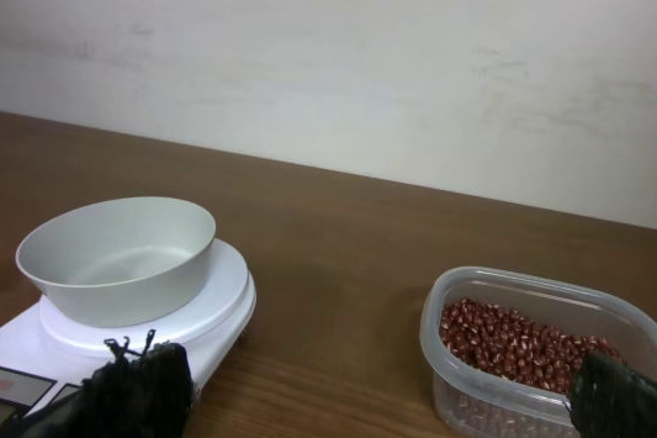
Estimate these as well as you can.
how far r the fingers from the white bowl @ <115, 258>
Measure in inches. 12.6
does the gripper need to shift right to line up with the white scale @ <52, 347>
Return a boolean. false
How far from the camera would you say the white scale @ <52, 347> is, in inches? 10.6
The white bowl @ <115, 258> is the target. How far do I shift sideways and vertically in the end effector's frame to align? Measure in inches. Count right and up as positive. -8.8, -3.6
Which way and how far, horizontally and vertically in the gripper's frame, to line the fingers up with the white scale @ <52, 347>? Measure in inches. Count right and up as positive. -9.0, -4.6
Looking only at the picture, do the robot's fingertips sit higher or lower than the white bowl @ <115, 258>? lower
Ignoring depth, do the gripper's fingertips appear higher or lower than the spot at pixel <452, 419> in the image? higher
